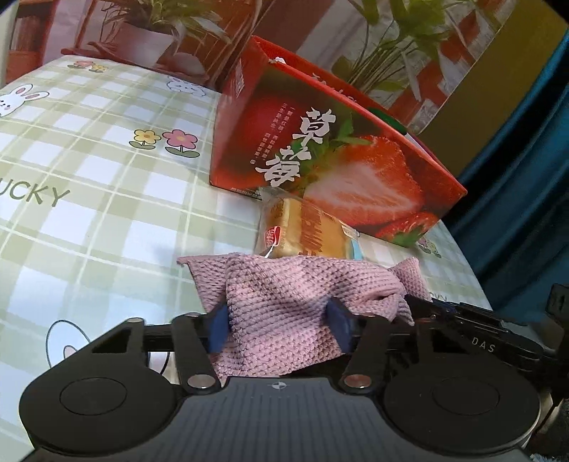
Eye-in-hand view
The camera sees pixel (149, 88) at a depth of 0.317 m.
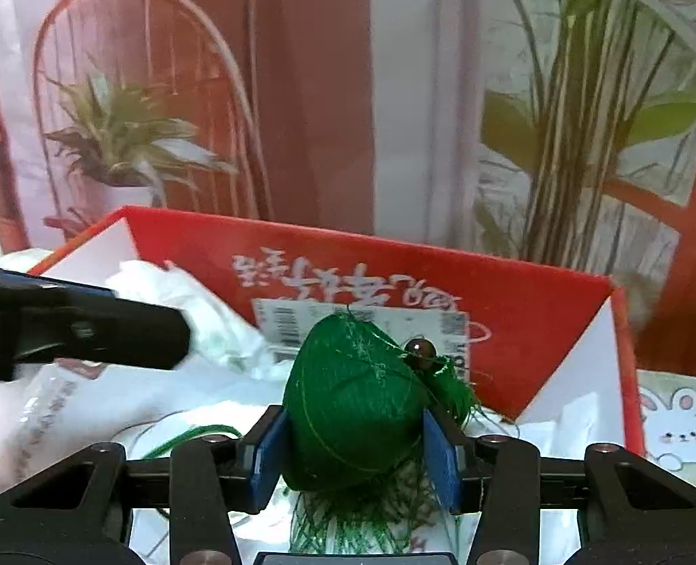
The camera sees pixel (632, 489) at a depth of 0.073 m.
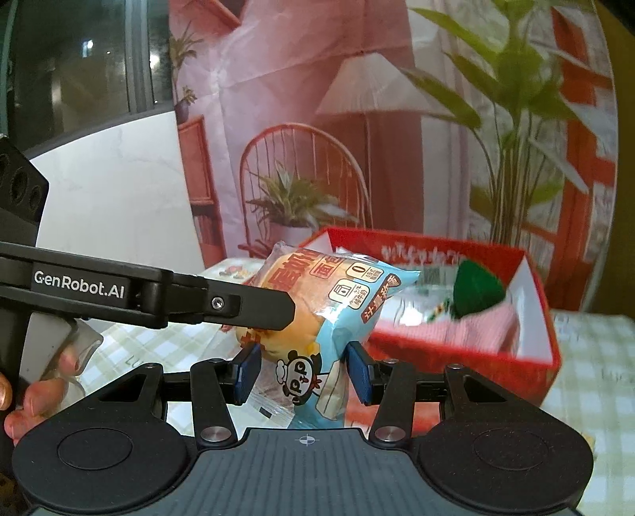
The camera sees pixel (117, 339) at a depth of 0.460 m.
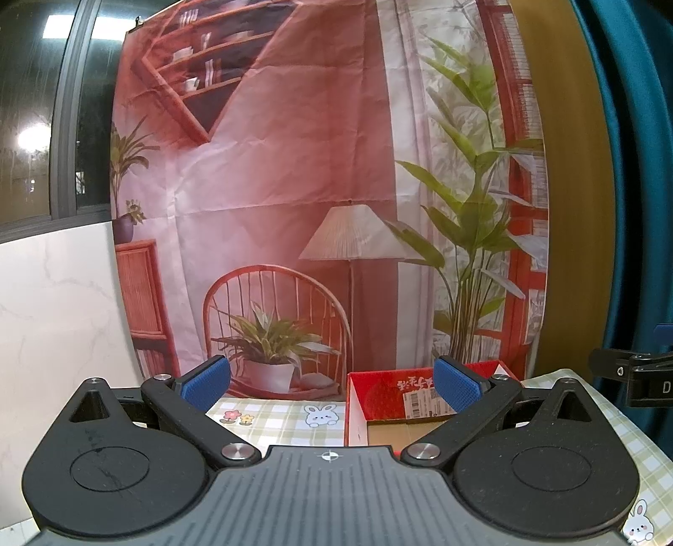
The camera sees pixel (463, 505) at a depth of 0.041 m.
